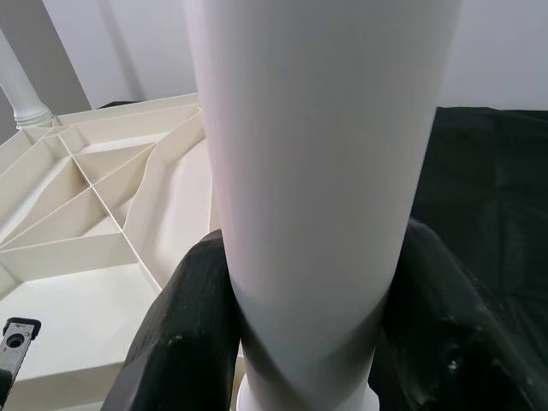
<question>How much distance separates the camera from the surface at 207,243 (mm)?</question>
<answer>Depth: 71 mm.</answer>
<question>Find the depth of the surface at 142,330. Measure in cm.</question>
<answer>It's roughly 5.9 cm from the lens.</answer>
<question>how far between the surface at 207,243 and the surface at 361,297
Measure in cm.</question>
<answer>About 3.2 cm, straight-line.</answer>
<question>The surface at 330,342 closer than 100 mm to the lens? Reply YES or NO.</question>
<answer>YES</answer>
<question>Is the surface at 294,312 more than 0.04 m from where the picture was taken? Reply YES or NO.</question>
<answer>YES</answer>
